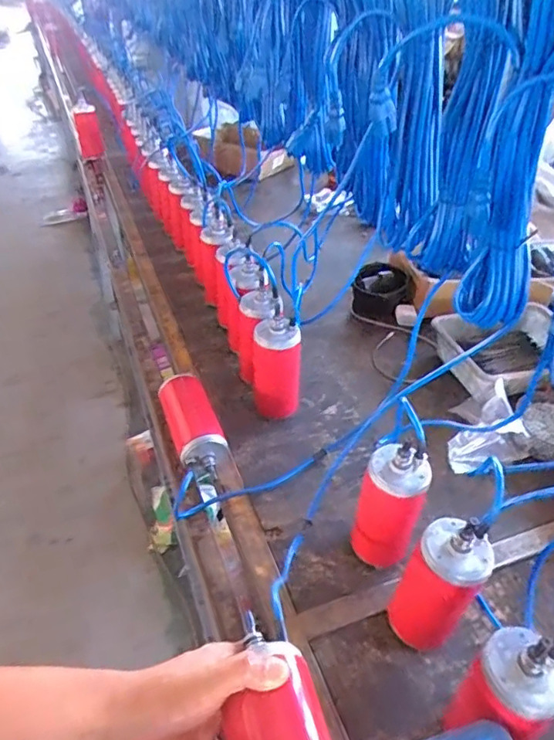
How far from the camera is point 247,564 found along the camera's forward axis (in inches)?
28.69

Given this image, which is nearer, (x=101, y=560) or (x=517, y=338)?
(x=517, y=338)

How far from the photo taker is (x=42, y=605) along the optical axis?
156.5 centimetres

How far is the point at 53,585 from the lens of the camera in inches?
62.13

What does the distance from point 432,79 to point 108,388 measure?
1685 millimetres

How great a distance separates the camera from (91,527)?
1.638 meters

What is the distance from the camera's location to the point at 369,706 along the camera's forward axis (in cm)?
61.3

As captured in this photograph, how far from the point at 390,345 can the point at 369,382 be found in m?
0.157

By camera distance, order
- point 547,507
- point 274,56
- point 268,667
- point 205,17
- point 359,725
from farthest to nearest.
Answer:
point 205,17, point 274,56, point 547,507, point 359,725, point 268,667

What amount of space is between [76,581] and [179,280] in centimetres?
94.7

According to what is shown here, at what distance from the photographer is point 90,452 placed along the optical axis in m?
1.805

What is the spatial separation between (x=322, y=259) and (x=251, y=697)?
108.5 cm

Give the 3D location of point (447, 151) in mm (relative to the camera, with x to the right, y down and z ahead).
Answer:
(201, -256, 637)

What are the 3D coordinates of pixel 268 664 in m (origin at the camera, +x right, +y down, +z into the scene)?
(-0.007, 0.222, 0.410)

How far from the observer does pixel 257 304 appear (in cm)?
91.7

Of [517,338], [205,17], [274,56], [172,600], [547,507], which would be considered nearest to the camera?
[547,507]

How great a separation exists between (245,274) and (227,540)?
790mm

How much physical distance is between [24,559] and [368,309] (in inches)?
49.14

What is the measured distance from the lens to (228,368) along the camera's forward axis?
3.436 ft

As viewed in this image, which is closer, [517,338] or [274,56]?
[274,56]

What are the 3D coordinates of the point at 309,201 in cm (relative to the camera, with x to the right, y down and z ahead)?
(7.6, -40.0, 128.5)

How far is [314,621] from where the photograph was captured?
67.4 centimetres
